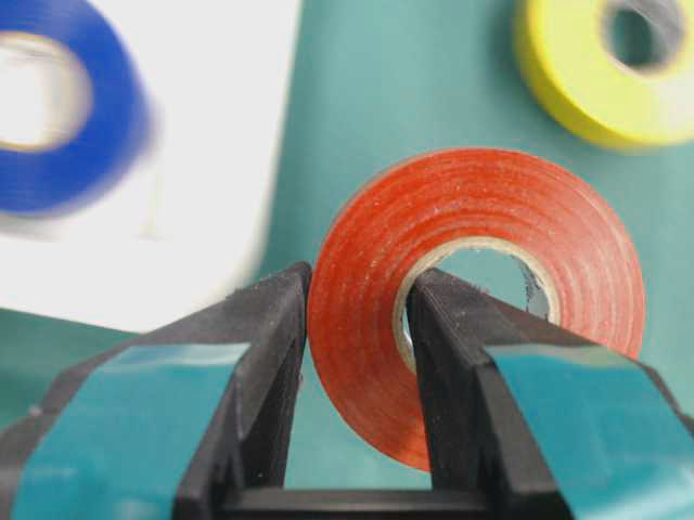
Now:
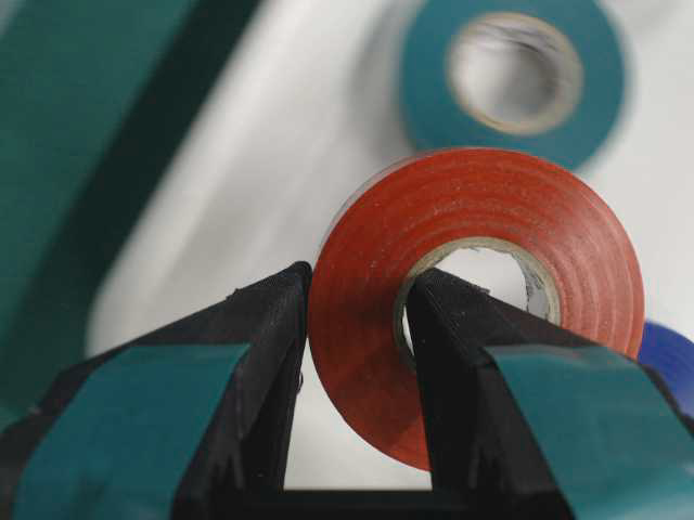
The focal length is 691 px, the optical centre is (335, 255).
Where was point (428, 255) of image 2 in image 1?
moved
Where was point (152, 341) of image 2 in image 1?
on the gripper
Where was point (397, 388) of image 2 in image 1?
moved
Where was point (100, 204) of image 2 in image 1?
out of view
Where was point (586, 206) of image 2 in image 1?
moved
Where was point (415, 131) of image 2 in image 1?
out of view
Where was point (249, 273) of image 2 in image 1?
out of view
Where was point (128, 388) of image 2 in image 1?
on the gripper
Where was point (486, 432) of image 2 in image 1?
on the gripper
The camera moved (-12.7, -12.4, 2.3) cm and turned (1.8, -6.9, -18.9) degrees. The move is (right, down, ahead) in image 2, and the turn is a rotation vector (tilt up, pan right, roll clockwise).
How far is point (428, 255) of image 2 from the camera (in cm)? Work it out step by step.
Match in image 1: it moved, so can't triangulate
Estimated depth ≈ 13.6 cm
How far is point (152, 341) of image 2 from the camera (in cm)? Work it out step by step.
Match in image 1: it moves with the camera, so can't triangulate
Estimated depth ≈ 9.7 cm
